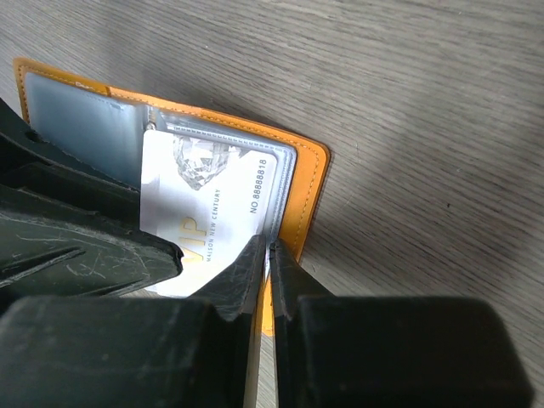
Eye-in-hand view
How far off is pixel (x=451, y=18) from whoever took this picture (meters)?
0.092 meters.
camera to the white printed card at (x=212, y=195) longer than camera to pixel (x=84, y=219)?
Yes.
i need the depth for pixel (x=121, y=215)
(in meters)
I'd say 0.149 meters.
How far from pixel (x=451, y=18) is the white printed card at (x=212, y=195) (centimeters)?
roughly 10.4 centimeters
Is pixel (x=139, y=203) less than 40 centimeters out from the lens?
Yes.
